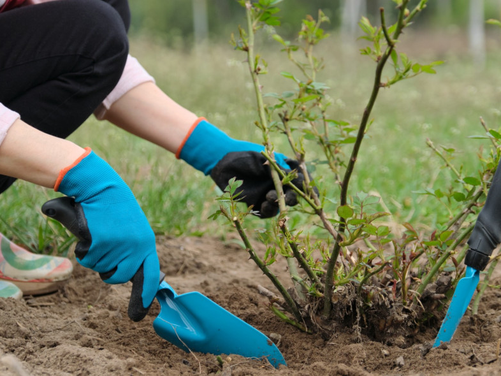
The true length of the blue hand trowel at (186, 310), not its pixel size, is 306 mm.
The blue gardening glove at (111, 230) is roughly 84 mm across.
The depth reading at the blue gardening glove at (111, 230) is 915 mm.
